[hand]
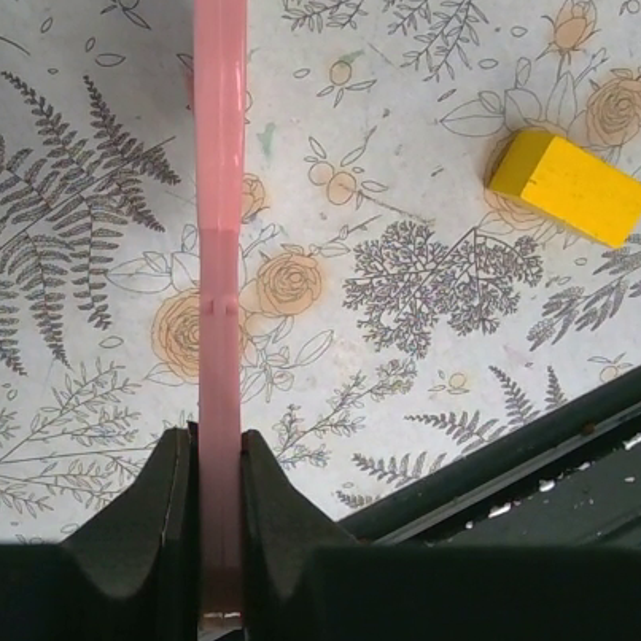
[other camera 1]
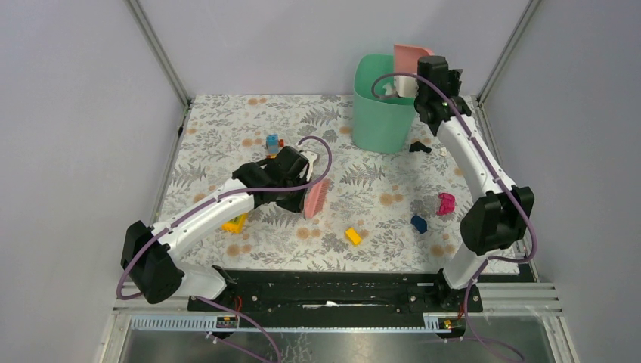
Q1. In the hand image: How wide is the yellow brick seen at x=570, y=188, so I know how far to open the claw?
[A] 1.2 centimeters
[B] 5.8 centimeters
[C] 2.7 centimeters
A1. [C]

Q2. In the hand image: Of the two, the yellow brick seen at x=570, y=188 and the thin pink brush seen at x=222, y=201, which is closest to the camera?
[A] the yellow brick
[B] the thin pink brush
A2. [B]

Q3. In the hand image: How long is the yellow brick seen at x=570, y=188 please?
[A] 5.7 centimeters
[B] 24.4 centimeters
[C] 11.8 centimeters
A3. [A]

